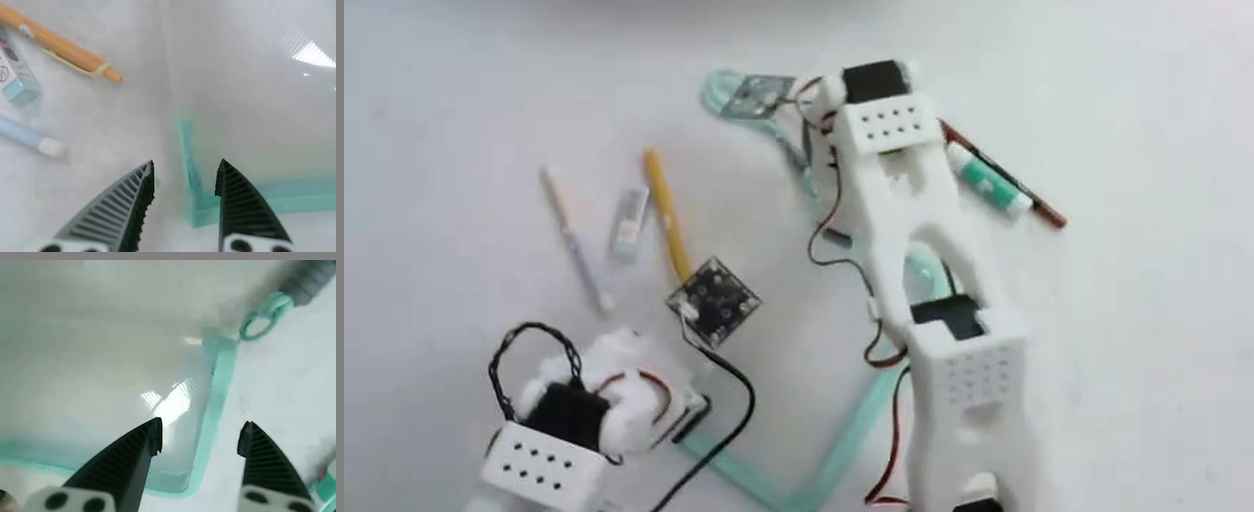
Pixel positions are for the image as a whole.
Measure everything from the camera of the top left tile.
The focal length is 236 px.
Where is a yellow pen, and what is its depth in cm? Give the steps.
Location: (58, 45)
Edge pixels: (52, 56), (63, 37)
Apparent size = sqrt((63 - 52)^2 + (56 - 37)^2) = 22 px
Physical size ≈ 1.5 cm
Depth = focal length * physical size / apparent size = 236 * 1.5 / 22 = 16.1 cm
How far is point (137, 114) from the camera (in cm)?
15.9
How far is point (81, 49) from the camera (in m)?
0.161
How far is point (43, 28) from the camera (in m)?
0.165
